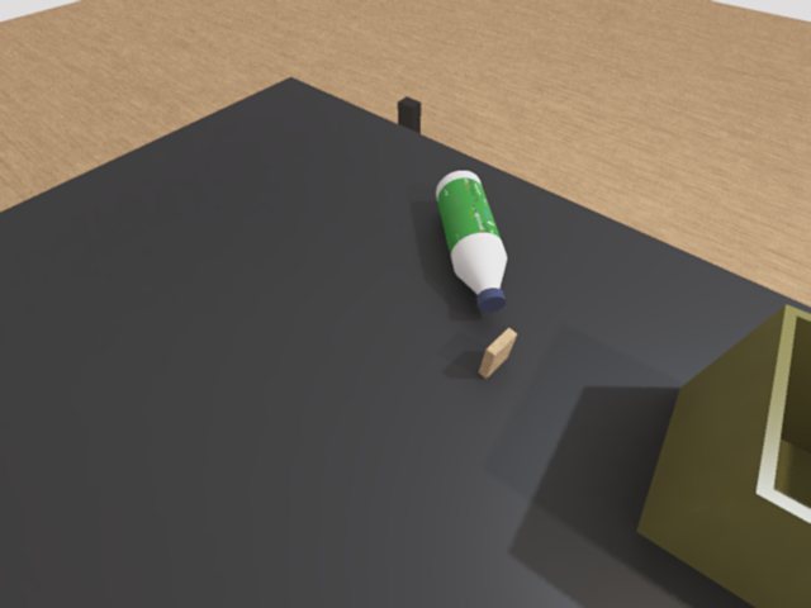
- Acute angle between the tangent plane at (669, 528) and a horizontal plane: 90 deg
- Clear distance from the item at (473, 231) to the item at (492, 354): 1.7 in
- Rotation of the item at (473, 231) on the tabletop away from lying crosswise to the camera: 84 deg
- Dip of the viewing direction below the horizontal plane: 53 deg
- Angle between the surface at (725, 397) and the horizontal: 90 deg
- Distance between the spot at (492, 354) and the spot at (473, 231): 6.3 in
